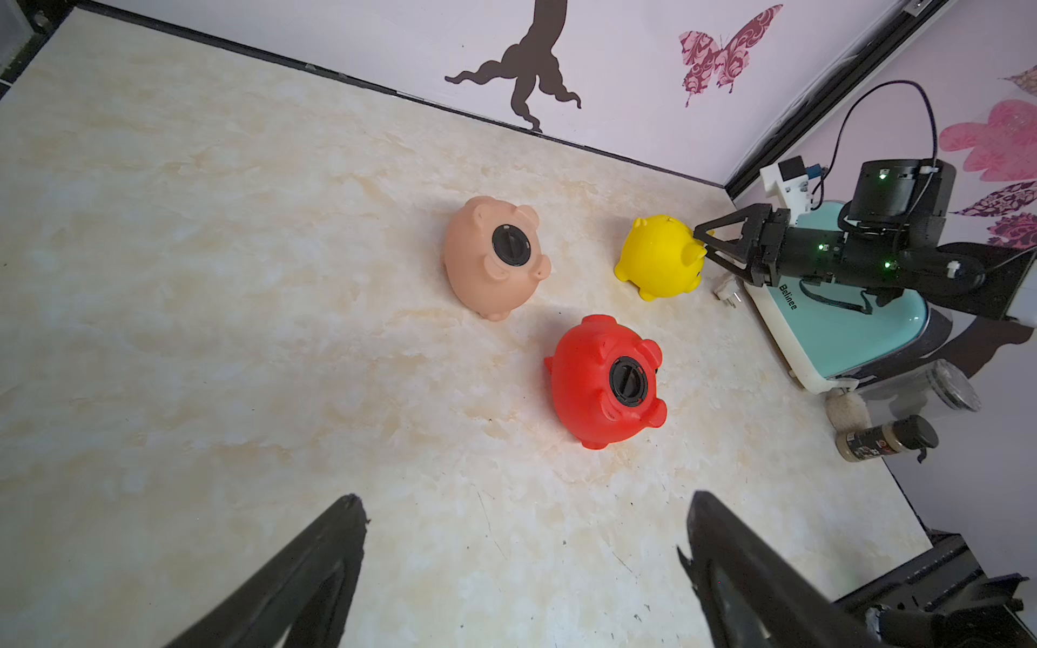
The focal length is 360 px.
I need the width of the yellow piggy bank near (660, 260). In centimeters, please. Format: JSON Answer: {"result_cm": 10.7}
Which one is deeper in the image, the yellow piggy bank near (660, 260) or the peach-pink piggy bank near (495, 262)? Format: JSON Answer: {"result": "yellow piggy bank"}
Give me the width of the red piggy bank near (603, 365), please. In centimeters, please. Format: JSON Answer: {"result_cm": 11.4}
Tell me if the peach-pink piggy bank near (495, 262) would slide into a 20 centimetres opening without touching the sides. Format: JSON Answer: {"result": true}
